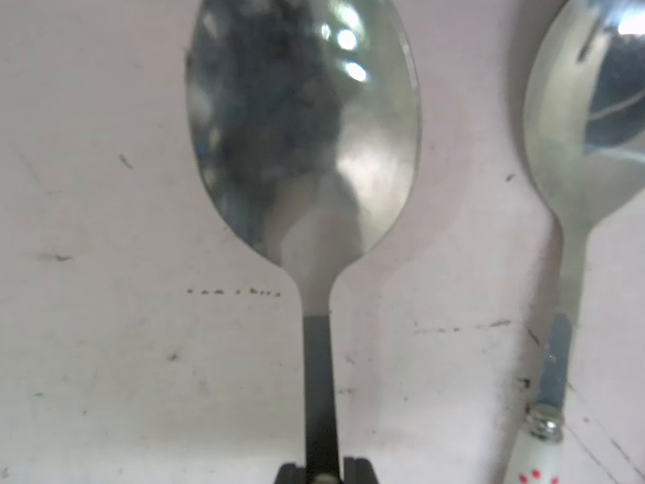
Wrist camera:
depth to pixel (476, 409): 0.11 meters
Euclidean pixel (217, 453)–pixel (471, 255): 0.08 meters
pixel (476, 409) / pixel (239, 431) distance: 0.06 meters
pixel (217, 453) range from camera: 0.11 meters
